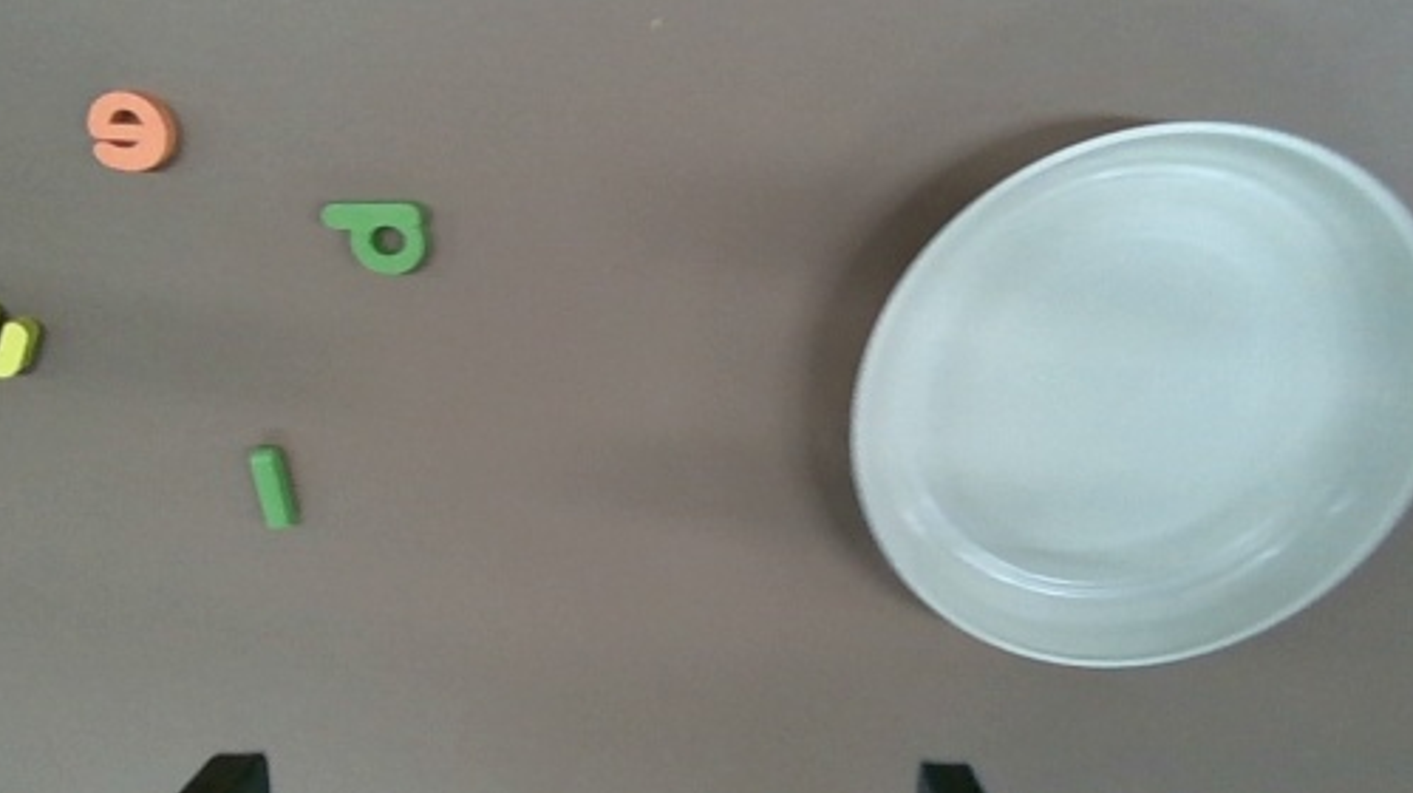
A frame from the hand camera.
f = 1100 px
Input: The orange letter at (131, 126): how wide in cm? Just the number.
Output: 2.8
Input: Please report the distance between the lens and the orange letter at (131, 126). (in cm) Just the number.
Output: 35.3
